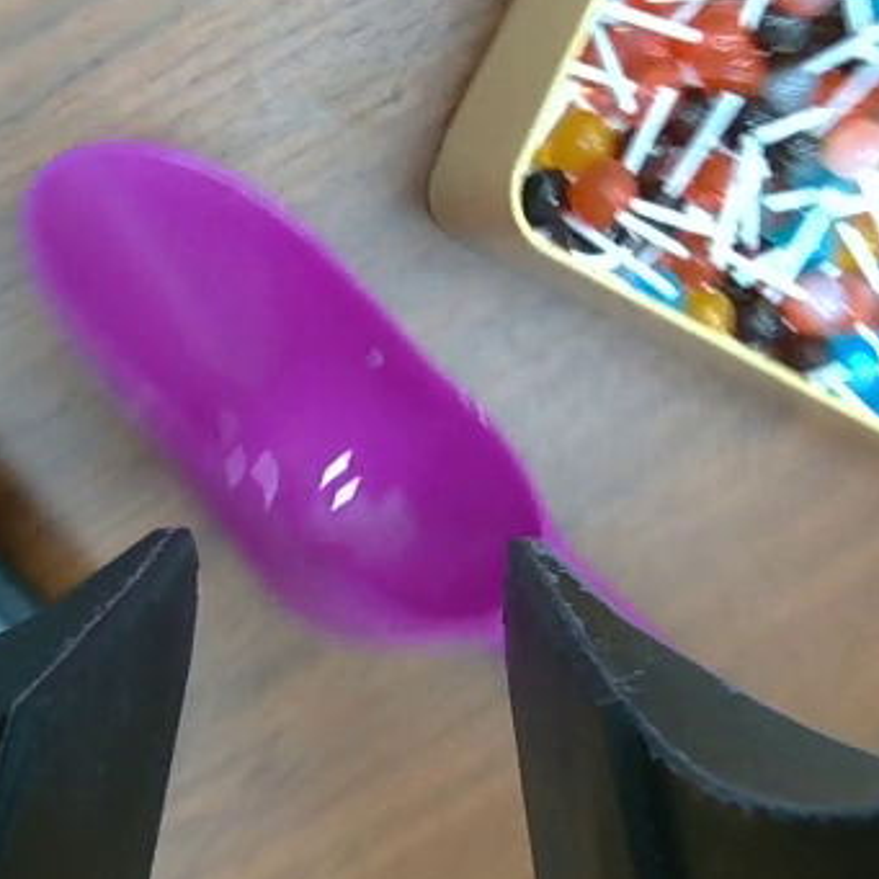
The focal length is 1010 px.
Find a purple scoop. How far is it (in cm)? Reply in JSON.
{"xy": [367, 485], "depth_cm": 20.2}
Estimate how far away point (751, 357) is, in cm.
19.8
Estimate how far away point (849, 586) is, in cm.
27.8
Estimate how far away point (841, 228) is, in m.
0.23
